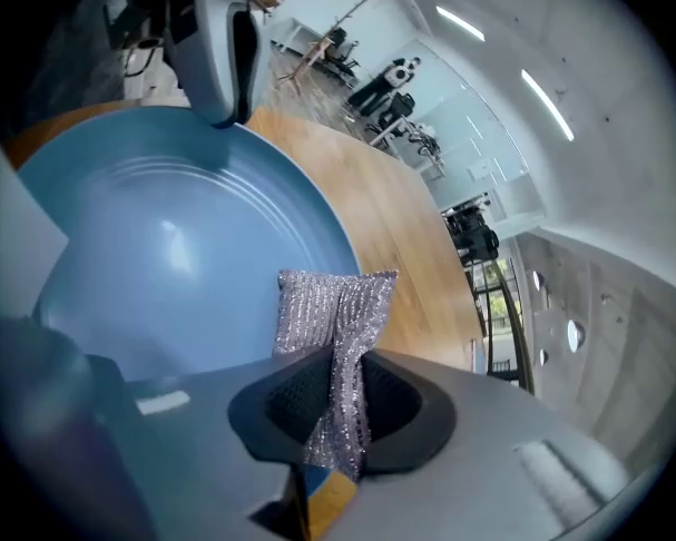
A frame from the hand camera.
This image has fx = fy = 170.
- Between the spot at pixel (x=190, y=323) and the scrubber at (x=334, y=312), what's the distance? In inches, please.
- Roughly 3.6 in.
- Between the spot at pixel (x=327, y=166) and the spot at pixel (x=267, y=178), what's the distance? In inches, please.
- Roughly 4.5 in.
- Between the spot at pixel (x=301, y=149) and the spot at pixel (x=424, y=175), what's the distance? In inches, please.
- Roughly 141.1 in.
